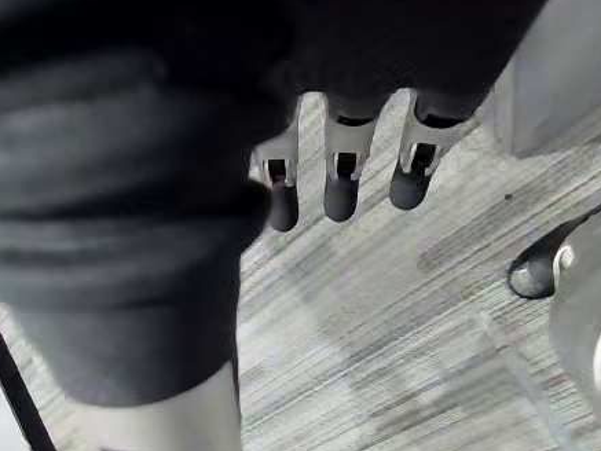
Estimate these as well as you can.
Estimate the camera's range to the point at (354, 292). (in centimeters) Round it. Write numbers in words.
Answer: Sixty-five centimetres.
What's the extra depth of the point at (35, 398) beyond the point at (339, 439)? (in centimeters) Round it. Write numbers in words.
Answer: Thirty-three centimetres.
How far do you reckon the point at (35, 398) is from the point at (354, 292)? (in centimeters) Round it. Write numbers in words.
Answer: Eighty-six centimetres.
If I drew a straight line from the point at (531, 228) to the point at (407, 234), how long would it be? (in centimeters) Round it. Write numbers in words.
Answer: Sixteen centimetres.
